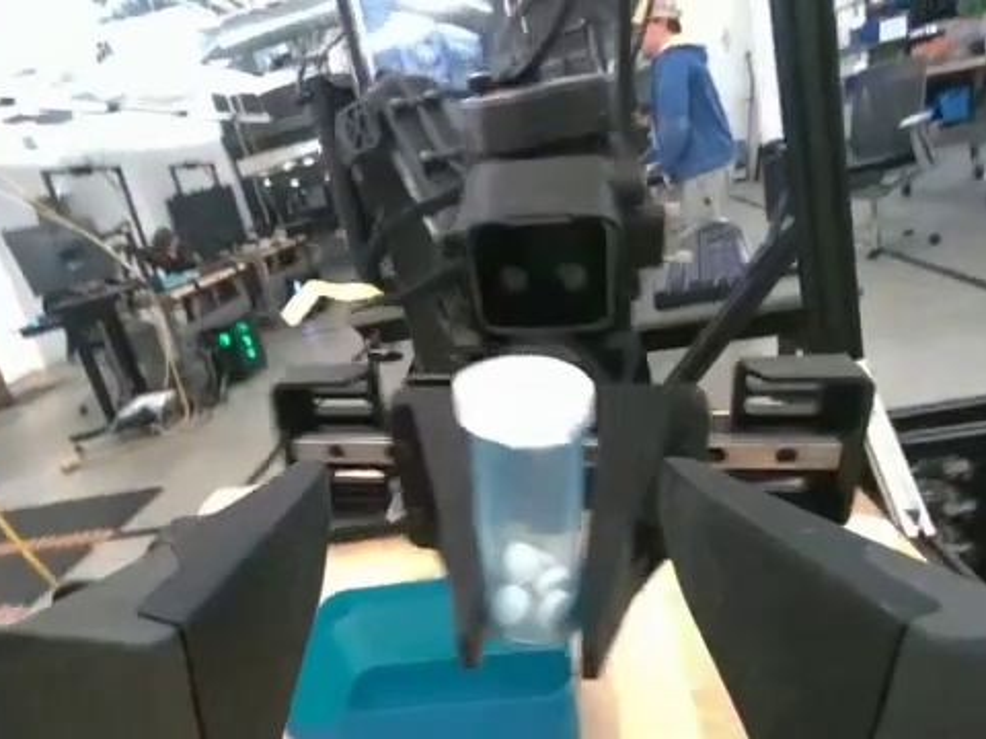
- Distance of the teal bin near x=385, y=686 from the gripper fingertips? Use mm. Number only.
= 433
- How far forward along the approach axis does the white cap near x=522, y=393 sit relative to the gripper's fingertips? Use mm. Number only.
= 28
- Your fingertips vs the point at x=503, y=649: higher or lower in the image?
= higher
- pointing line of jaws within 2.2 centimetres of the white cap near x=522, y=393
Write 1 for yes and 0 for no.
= 1
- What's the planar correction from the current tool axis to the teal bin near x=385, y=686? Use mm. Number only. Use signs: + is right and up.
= -50, -325
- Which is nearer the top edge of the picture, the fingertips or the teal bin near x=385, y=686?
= the fingertips
